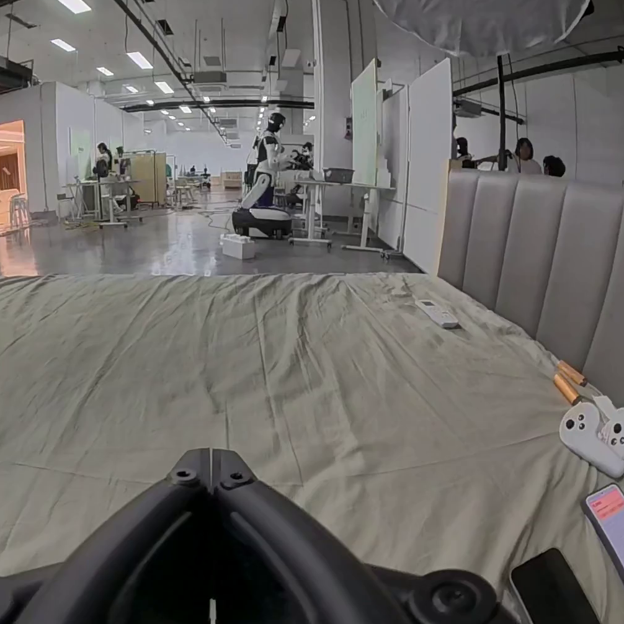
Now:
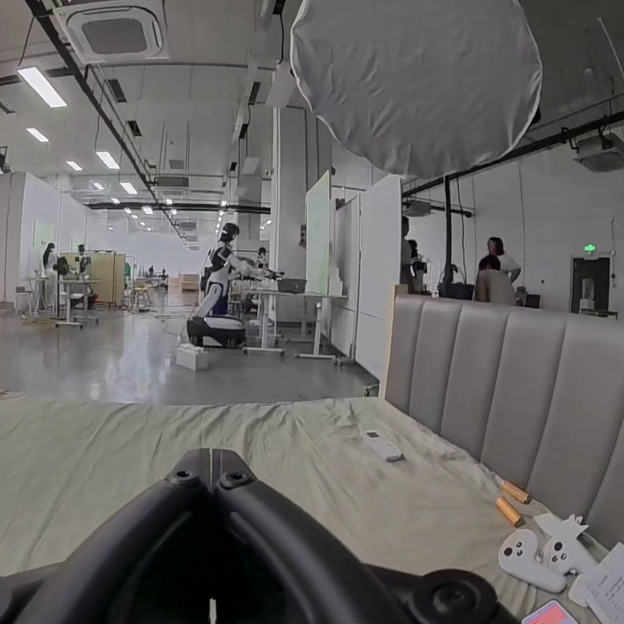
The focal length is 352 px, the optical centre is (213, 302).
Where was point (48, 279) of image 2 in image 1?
[88, 184]
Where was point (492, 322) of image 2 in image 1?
[550, 195]
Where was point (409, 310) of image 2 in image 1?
[463, 185]
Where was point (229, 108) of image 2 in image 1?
[264, 1]
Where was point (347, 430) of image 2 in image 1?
[401, 299]
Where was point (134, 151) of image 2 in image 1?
[167, 49]
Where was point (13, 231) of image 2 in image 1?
[49, 142]
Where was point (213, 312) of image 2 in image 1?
[259, 203]
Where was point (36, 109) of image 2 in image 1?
[59, 19]
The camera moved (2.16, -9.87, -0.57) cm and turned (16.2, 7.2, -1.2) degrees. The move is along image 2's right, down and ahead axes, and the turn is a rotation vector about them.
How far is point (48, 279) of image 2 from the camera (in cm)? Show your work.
Match in image 1: (88, 184)
Lens distortion: too large to triangulate
Depth by eye ≈ 628.3 cm
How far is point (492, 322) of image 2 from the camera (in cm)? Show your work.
Match in image 1: (550, 195)
Lens distortion: too large to triangulate
Depth by eye ≈ 61.1 cm
